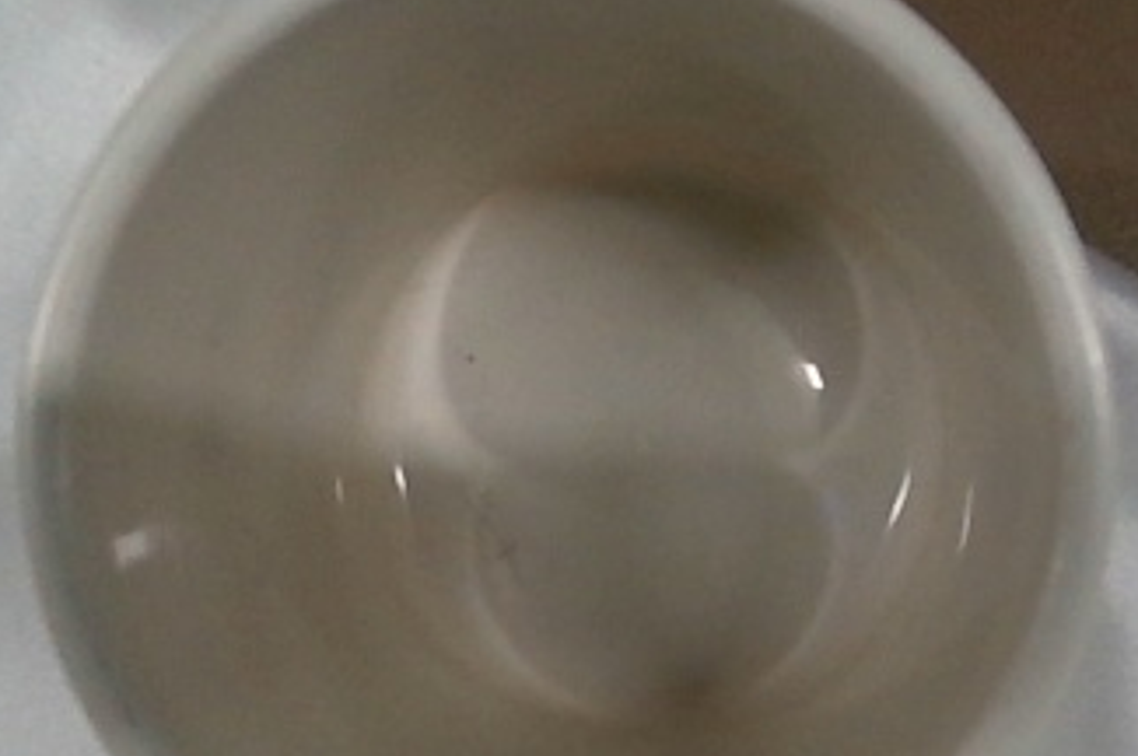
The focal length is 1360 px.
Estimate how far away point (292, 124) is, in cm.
13.6
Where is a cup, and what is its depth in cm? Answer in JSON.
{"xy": [565, 372], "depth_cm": 19.3}
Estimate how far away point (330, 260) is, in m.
0.163
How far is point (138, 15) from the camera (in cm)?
20.3
